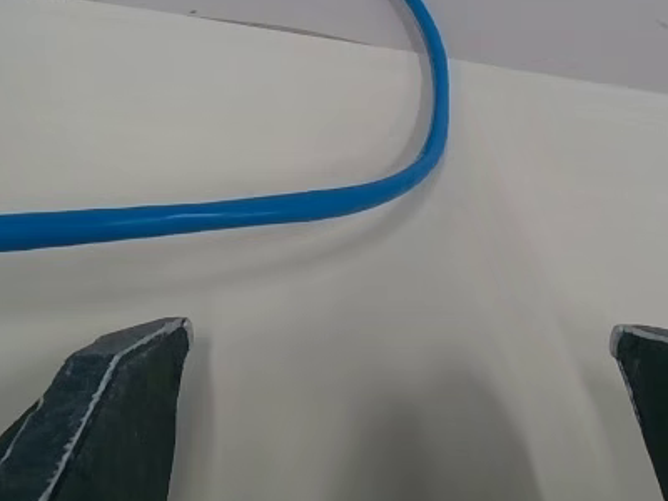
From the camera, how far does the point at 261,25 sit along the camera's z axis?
18.3 cm

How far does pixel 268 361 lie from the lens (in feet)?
0.354

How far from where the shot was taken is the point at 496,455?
0.104 m

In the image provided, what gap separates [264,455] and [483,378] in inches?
1.60

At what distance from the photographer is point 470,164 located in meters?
0.157

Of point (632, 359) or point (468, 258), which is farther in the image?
point (468, 258)

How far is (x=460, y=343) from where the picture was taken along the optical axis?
0.118m

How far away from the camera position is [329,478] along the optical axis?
0.317 ft

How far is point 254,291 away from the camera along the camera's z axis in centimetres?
11.6

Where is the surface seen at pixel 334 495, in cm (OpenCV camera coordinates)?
(0.0, 3.6, 9.5)

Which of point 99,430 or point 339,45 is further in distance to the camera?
point 339,45

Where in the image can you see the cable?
(246, 212)

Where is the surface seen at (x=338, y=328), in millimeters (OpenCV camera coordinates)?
(1, 14, 115)

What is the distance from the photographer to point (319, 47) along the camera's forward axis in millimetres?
181

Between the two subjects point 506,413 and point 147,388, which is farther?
point 506,413

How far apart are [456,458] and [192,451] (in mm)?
41

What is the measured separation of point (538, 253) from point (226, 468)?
0.265ft
